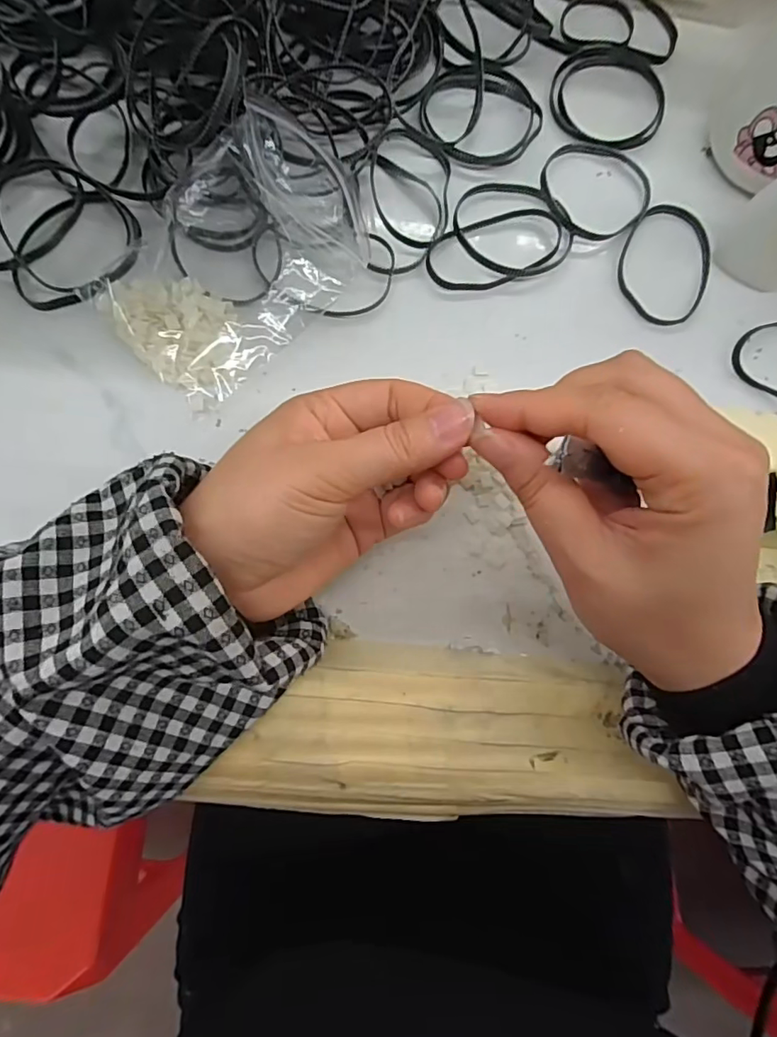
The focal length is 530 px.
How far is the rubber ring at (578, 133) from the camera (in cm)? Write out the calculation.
Endpoints: (549, 99), (665, 99)
True span ≈ 6.4 cm
Span in the image = 665 - 549 = 116 px
Distance = focal length * true span / span in the image = 530 * 6.4 / 116 = 29.2 cm
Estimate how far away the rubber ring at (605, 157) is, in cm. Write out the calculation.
Endpoints: (540, 190), (651, 190)
True span ≈ 6.0 cm
Span in the image = 651 - 540 = 111 px
Distance = focal length * true span / span in the image = 530 * 6.0 / 111 = 28.6 cm
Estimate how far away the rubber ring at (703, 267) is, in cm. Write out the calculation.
Endpoints: (663, 203), (663, 327)
True span ≈ 6.6 cm
Span in the image = 327 - 203 = 124 px
Distance = focal length * true span / span in the image = 530 * 6.6 / 124 = 28.2 cm
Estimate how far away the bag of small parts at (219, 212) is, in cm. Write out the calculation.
Endpoints: (331, 154), (140, 361)
True span ≈ 13.4 cm
Span in the image = sqrt((331 - 140)^2 + (361 - 154)^2) = 282 px
Distance = focal length * true span / span in the image = 530 * 13.4 / 282 = 25.2 cm
